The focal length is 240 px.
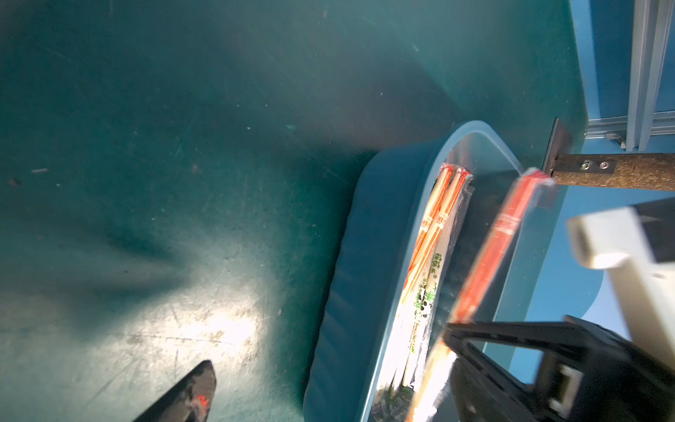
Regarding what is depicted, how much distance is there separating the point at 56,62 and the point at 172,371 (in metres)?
0.13

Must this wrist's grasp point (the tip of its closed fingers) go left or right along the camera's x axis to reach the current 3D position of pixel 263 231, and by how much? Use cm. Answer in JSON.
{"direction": "left", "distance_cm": 4.0}

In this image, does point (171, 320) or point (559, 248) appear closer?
point (171, 320)

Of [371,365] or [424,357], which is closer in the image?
[371,365]

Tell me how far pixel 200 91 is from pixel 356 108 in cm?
9.1

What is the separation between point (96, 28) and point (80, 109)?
0.03m

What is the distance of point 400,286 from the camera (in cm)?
11.5

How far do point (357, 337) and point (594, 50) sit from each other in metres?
0.60

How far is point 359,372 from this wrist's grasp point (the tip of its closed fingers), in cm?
4.8

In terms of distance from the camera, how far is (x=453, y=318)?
0.18 metres

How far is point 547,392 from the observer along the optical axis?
136 millimetres

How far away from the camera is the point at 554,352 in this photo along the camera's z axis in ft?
0.46

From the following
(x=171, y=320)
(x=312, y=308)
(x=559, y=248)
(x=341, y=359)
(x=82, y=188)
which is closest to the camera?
(x=82, y=188)

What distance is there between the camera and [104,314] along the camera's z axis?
10.1 cm

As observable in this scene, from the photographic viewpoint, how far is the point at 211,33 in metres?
0.10

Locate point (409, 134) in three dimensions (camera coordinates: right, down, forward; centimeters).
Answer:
(6.0, -6.3, 18.9)

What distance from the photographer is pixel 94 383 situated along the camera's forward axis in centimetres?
10.4

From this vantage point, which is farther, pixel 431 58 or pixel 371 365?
pixel 431 58

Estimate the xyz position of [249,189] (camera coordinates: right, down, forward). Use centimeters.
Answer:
(-4.5, -1.5, 12.5)

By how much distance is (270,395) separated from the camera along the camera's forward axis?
0.16 meters

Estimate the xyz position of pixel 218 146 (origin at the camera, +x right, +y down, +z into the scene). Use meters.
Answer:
(-0.055, -0.032, 0.113)

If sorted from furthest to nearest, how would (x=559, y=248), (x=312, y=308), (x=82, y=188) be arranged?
1. (x=559, y=248)
2. (x=312, y=308)
3. (x=82, y=188)

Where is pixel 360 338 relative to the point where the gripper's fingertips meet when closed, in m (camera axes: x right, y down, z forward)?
(0.015, 0.014, 0.040)

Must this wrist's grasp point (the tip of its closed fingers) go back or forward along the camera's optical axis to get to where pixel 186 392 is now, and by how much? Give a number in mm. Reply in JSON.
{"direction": "back", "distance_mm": 21}

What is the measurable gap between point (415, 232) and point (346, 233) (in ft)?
0.18

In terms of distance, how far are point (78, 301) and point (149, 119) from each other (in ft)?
0.24

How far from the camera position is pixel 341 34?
137mm
